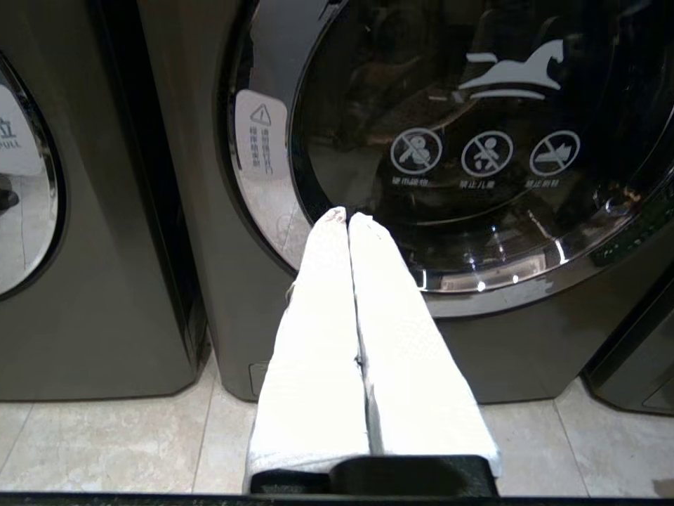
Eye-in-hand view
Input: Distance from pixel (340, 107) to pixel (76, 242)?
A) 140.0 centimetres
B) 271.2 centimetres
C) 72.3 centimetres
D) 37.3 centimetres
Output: D
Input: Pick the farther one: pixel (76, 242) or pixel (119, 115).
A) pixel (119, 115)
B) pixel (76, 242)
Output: B
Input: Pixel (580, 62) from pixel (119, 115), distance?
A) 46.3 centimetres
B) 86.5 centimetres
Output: A
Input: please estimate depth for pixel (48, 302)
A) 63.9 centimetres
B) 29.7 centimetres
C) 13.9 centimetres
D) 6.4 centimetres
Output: A
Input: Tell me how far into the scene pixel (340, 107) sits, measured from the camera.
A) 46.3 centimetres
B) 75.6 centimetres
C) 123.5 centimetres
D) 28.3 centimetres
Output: A
